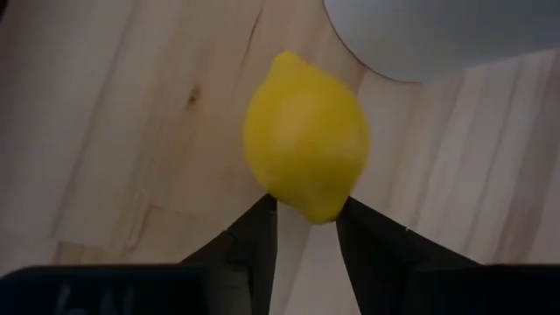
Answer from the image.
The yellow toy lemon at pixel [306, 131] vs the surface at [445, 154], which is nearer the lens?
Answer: yellow toy lemon at pixel [306, 131]
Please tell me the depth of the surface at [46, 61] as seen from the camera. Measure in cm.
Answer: 9
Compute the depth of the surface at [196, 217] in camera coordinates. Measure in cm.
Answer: 11
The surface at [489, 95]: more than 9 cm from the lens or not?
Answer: yes
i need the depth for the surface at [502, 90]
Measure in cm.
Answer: 16
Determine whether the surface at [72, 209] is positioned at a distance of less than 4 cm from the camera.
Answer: no
